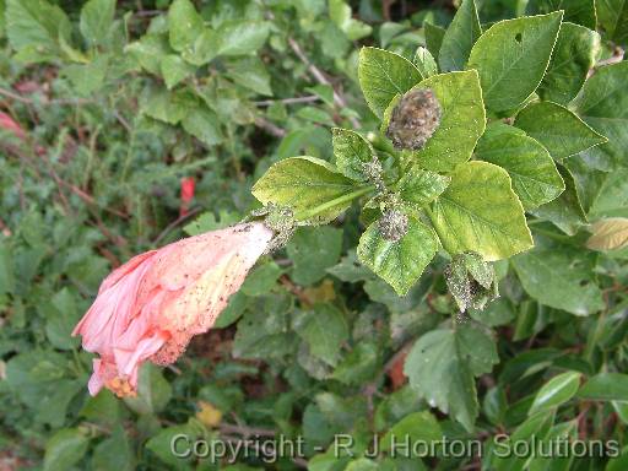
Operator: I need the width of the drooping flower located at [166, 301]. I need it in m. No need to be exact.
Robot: 0.03 meters
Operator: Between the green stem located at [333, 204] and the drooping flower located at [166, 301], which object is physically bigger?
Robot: The drooping flower
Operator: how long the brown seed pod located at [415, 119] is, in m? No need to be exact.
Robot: 0.02 meters
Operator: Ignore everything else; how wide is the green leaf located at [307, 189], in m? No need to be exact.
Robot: 0.02 meters
